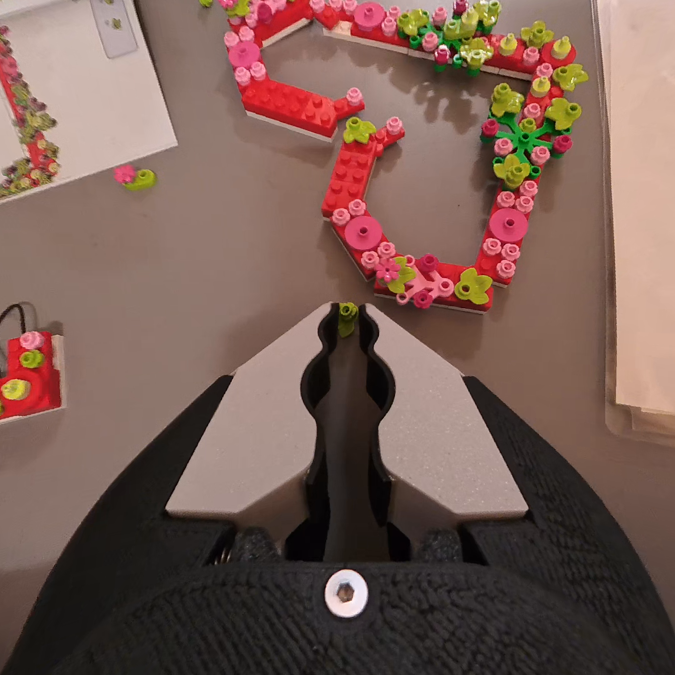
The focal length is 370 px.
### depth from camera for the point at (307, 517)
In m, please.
0.08 metres

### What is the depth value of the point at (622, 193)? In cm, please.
16 centimetres

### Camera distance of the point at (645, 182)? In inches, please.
6 inches

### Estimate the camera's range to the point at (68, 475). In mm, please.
153 millimetres

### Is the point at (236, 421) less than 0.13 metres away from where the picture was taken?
yes

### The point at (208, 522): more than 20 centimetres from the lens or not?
no

